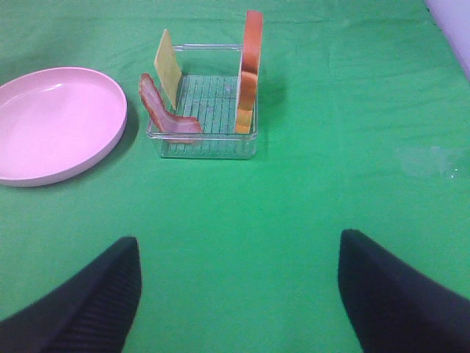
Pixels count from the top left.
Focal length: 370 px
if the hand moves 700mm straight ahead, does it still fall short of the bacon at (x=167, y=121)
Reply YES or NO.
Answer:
NO.
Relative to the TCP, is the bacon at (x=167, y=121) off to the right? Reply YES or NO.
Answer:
NO.
